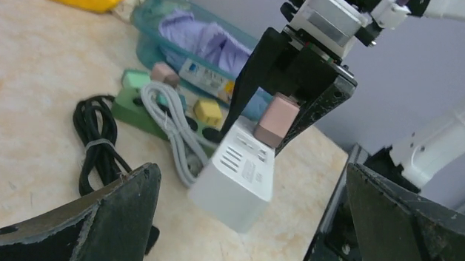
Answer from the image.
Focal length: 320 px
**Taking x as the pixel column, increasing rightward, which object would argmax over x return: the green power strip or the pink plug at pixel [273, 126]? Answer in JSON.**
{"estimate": "the pink plug"}

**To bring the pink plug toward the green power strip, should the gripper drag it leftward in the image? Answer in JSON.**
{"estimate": "yes"}

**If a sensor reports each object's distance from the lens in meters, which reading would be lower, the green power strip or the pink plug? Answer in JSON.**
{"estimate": "the pink plug"}

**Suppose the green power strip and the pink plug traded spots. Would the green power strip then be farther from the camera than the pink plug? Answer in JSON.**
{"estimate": "no"}

